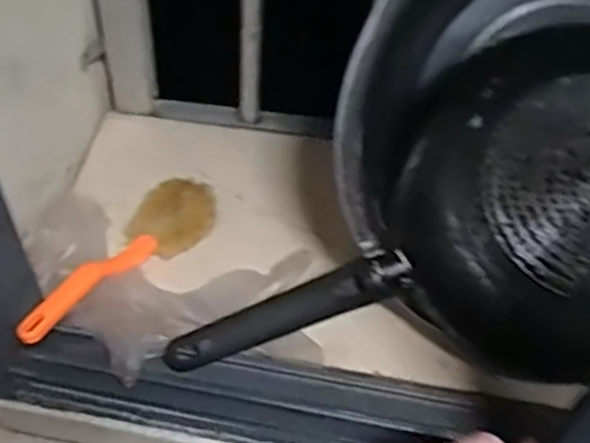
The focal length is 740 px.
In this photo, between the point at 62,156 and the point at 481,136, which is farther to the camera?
the point at 62,156

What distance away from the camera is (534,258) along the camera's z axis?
1.719 ft

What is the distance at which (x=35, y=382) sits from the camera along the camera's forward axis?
1.752 ft

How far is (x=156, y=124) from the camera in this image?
2.466ft

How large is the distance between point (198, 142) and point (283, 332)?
268mm

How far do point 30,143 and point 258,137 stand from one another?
0.253 m

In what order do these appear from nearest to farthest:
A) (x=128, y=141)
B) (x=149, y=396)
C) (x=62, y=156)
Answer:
(x=149, y=396)
(x=62, y=156)
(x=128, y=141)

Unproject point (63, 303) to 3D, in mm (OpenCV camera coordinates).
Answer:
(-173, 61, 530)

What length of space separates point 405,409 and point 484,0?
0.315m

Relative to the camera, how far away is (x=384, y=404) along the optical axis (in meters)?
0.559

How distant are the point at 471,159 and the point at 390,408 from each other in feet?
0.615

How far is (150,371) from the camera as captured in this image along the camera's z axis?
535mm

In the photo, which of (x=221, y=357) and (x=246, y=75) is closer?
(x=221, y=357)

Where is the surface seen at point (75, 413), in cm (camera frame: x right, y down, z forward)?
(-16.8, 14.7, 54.2)

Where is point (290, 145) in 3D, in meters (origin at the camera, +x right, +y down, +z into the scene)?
(-0.007, -0.077, 0.763)

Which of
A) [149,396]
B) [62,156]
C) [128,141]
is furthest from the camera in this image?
[128,141]

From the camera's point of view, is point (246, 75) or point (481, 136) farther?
point (246, 75)

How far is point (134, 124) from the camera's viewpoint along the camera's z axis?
0.746 metres

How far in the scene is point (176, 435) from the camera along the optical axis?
0.531 metres

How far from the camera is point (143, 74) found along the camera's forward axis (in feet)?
2.450

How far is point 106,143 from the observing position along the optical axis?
0.736 metres

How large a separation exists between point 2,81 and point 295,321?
0.279m

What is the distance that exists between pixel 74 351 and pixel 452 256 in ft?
0.949
